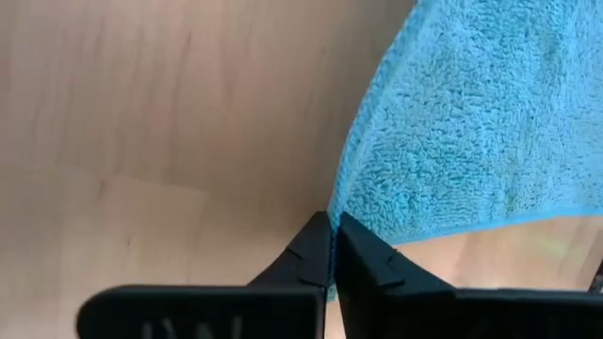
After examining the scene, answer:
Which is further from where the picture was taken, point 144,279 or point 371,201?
point 371,201

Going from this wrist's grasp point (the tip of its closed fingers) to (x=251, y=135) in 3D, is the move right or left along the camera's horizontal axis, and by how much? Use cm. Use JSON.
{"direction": "left", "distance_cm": 2.6}

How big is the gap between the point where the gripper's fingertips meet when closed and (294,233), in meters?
0.01

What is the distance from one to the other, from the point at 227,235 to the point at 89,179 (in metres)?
0.04

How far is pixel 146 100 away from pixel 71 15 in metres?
0.02

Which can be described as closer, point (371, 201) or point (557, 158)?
point (371, 201)

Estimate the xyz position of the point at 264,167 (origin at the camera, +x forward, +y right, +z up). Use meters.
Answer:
(0.098, -0.013, 0.002)

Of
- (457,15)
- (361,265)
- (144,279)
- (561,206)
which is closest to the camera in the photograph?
(361,265)

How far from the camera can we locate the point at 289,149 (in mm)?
100

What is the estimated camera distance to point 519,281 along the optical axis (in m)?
0.21

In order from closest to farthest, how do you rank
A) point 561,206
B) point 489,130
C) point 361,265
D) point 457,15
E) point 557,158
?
point 361,265
point 457,15
point 489,130
point 557,158
point 561,206

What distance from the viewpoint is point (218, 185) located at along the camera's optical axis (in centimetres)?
9.2

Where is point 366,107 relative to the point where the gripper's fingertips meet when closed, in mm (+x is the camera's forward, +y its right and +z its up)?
(1, 12, 42)

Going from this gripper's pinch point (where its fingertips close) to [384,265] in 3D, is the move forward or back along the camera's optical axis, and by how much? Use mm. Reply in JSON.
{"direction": "back", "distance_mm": 44}

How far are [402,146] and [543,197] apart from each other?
131 millimetres

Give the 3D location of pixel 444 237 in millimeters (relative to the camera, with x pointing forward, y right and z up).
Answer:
(152, 70, -33)

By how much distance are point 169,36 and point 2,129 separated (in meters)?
0.04

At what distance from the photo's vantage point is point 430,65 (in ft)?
0.38

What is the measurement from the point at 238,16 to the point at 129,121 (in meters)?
0.04

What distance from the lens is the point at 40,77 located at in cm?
6.6

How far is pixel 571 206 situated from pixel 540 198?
0.169 ft

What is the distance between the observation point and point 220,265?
99mm

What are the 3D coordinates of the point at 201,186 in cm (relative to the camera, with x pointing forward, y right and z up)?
(9.0, -3.0, -0.4)

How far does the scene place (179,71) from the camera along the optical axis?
7.9 centimetres

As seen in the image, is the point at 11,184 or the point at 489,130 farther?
the point at 489,130

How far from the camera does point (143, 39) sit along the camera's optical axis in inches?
2.90

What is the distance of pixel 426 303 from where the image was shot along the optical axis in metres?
0.04
